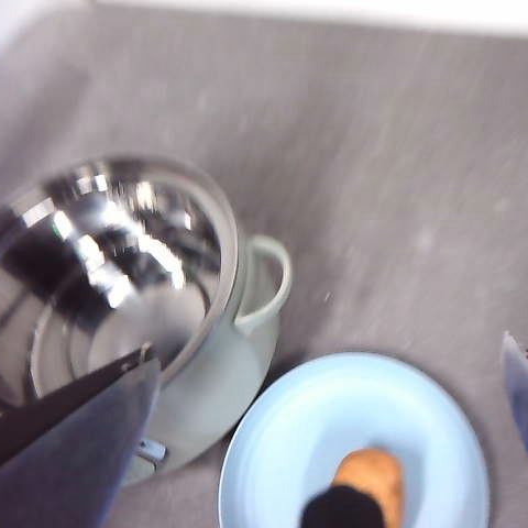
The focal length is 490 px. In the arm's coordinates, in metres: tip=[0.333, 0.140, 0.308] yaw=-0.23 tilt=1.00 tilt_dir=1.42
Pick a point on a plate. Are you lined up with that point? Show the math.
Plate: at (345, 402)
Going straight down, the gripper lands at: (374, 512)
Gap right in the picture ~ -0.022 m
Gap up in the picture ~ 0.091 m
Picture right, in the arm's axes = (cos(yaw), sin(yaw)) = (cos(-0.23), sin(-0.23)) = (0.974, -0.228)
Picture up, in the arm's axes = (-sin(yaw), cos(yaw)) = (0.228, 0.974)
Move = gap right * picture right + gap up * picture up = -0.022 * (0.974, -0.228) + 0.091 * (0.228, 0.974) = (-0.001, 0.094) m
Goal = tip + move = (0.333, 0.140) + (-0.001, 0.094) = (0.332, 0.234) m
Length of the move = sqrt((-0.001)**2 + 0.094**2) = 0.094 m
Lined up (within 0.02 m)? 0.094 >= 0.02, so no
